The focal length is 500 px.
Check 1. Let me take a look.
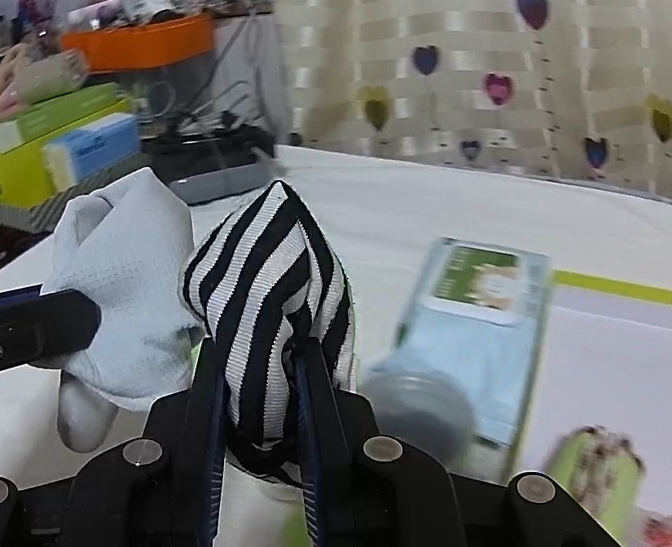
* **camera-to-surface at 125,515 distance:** 6.3 centimetres
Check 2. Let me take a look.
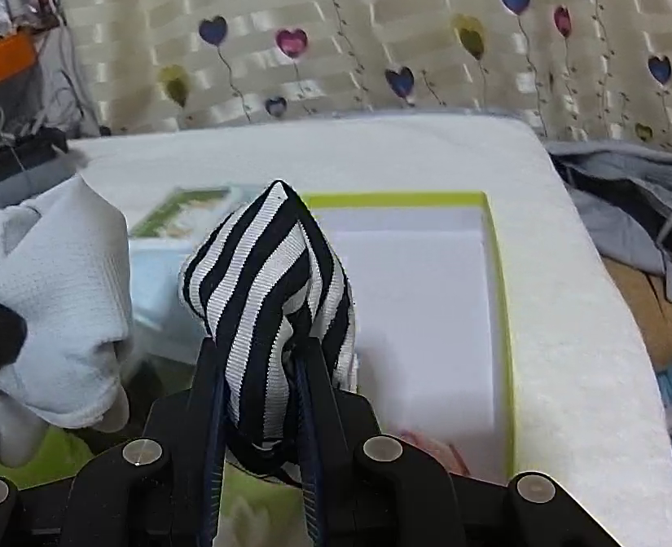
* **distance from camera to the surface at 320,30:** 71.7 centimetres
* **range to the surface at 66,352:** 13.5 centimetres
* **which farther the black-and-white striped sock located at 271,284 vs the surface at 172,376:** the surface at 172,376
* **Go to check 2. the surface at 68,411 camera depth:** 13.7 centimetres
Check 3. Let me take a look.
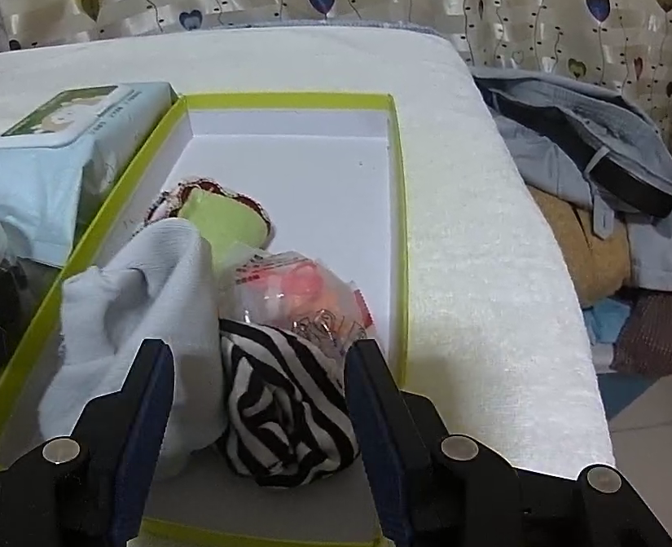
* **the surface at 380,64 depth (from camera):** 44.2 centimetres
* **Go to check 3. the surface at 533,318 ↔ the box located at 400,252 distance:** 7.4 centimetres
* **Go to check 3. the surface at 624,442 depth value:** 85.7 centimetres
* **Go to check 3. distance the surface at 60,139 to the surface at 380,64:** 31.1 centimetres
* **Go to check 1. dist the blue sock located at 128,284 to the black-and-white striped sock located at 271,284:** 6.7 centimetres
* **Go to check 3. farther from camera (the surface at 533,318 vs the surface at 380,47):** the surface at 380,47
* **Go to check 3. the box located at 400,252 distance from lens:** 22.5 centimetres
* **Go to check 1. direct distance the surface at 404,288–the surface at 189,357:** 28.4 centimetres
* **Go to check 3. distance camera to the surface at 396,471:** 8.0 centimetres
